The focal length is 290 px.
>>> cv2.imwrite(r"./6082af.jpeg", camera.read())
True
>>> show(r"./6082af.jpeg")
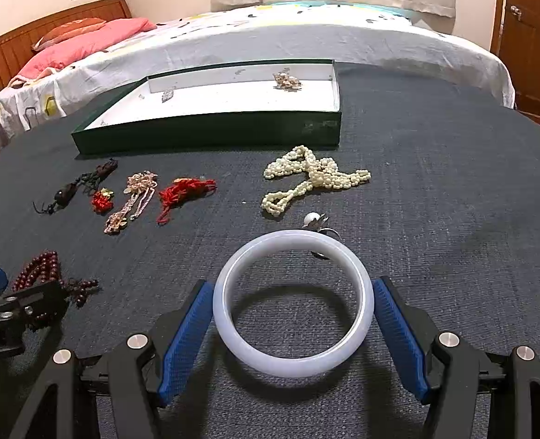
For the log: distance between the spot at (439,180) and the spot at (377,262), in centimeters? 10.9
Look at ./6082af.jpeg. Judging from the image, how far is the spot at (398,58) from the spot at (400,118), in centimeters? 31.0
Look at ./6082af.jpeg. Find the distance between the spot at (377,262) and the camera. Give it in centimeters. 15.9
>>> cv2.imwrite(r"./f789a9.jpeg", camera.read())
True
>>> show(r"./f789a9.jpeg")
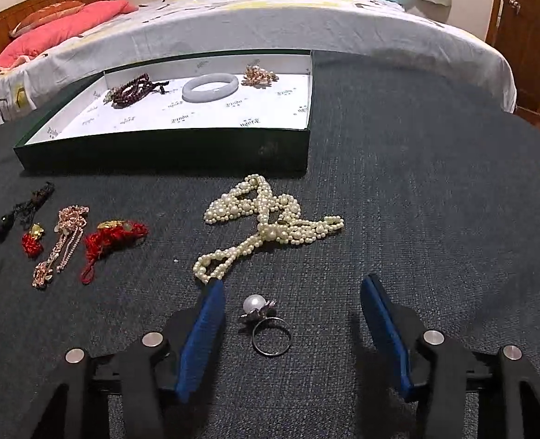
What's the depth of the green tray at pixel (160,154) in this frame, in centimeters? 20.3
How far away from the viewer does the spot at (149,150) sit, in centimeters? 20.1
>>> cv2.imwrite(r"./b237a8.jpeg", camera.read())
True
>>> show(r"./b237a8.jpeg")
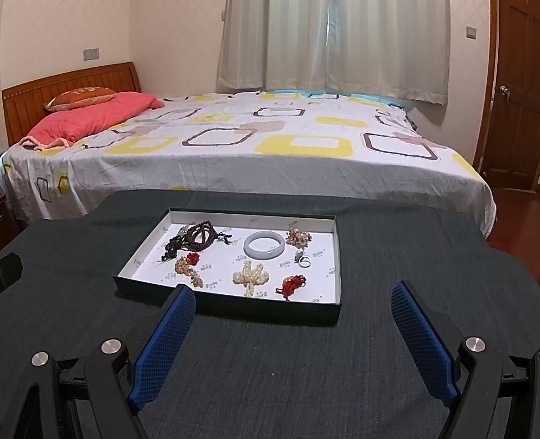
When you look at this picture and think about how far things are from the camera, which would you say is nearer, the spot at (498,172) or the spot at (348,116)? spot at (348,116)
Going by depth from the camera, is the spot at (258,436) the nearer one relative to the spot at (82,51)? yes
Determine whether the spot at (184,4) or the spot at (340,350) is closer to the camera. spot at (340,350)
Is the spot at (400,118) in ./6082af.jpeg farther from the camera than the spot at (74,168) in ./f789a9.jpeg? yes
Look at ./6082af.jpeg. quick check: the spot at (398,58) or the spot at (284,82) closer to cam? spot at (284,82)
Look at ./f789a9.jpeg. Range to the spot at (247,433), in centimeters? 9.6
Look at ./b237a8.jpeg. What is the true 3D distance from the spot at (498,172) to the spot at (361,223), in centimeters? 213.6
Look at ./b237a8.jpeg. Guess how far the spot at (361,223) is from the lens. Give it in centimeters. 54.8
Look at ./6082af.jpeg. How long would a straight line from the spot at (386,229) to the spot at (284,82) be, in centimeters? 29.2
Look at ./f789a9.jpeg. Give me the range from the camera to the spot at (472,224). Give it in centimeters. 16.0
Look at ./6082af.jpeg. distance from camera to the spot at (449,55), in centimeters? 44.4
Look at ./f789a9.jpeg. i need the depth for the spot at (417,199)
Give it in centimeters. 17.9
